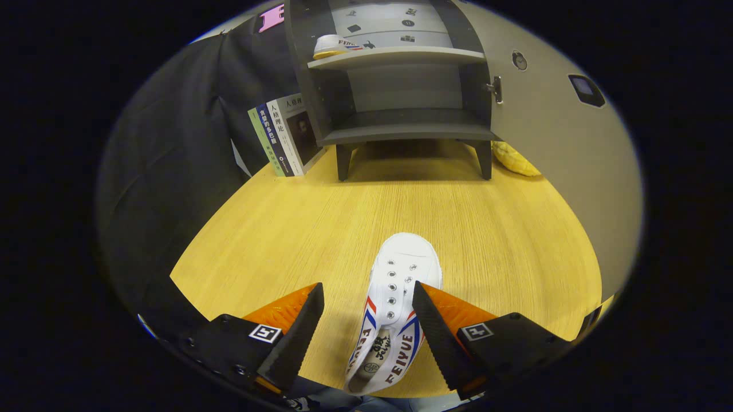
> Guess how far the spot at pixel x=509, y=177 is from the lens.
~32.7cm
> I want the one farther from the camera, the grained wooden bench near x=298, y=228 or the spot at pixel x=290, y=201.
the spot at pixel x=290, y=201
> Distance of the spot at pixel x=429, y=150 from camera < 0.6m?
yes
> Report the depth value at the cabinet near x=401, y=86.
~42.6cm
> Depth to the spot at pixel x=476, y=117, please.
~34.2cm
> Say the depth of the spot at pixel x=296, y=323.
~8.3cm
